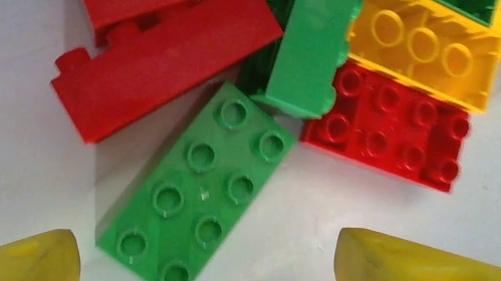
Operator: Would you be wrong to say the red lego near (386, 125) is in neither the centre nor the left of the picture?
Robot: no
Operator: If sunlight bounced off a mirror at the red lego near (386, 125) and landed on the small green studded plastic brick near (176, 221), which way in the frame would the reflected light travel, left or right?
Robot: left
